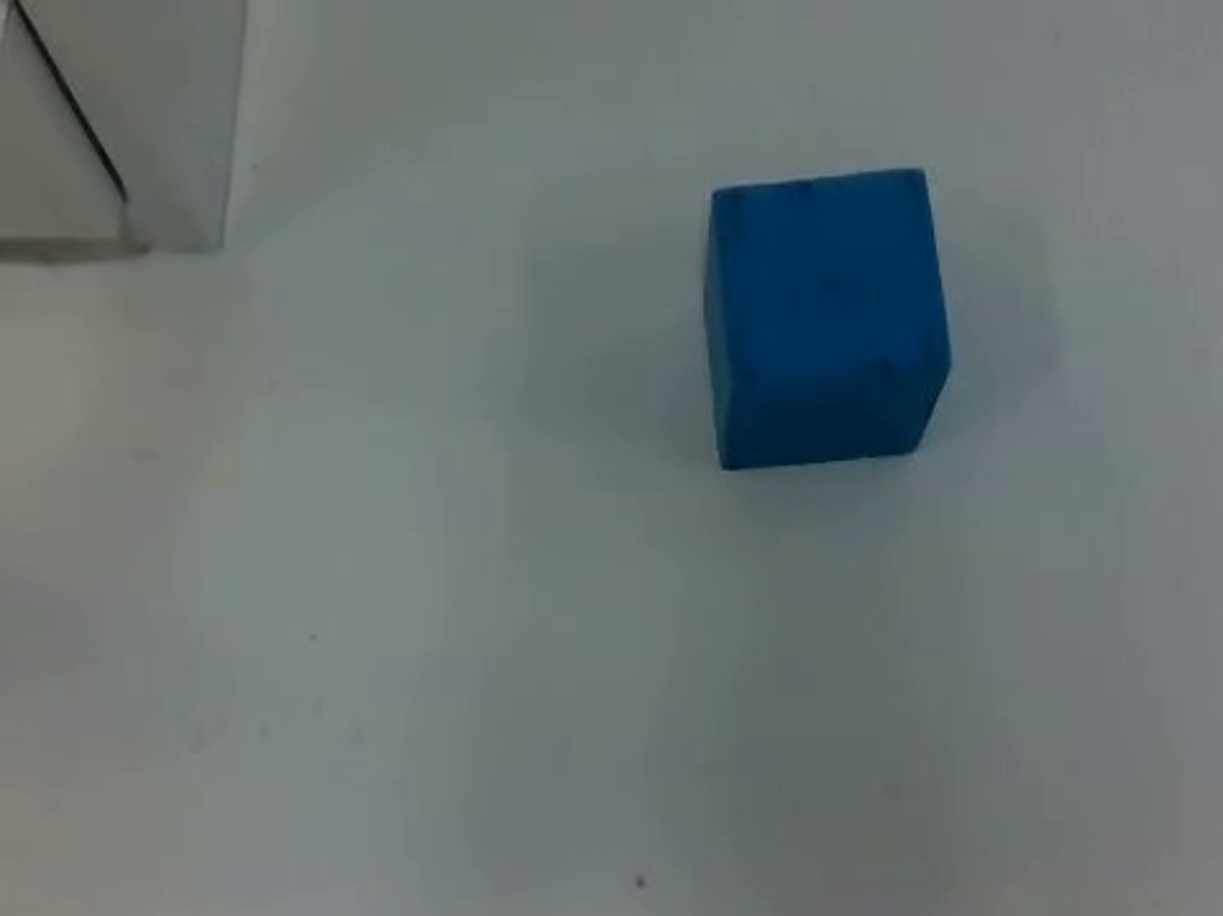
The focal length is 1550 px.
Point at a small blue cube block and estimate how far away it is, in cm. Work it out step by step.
Position in the image: (830, 313)
Edges: (814, 181), (839, 461)
Apparent size = √((839 − 814)² + (461 − 181)²) = 281 px
Real size ≈ 6.7 cm
Depth = focal length × real size ÷ apparent size = 1550 × 6.7 ÷ 281 = 37.0 cm
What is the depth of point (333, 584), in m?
0.388
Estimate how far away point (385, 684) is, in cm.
38.0
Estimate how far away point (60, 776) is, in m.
0.377
